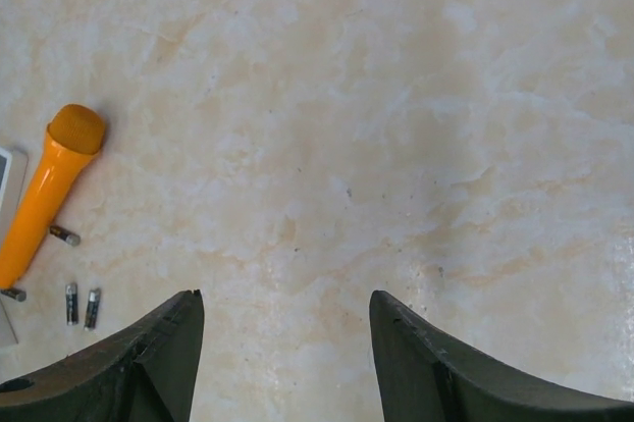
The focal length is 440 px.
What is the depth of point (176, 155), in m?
0.394
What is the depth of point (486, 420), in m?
0.061
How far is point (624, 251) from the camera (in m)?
0.247
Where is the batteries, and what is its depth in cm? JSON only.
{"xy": [71, 303], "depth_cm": 45.8}
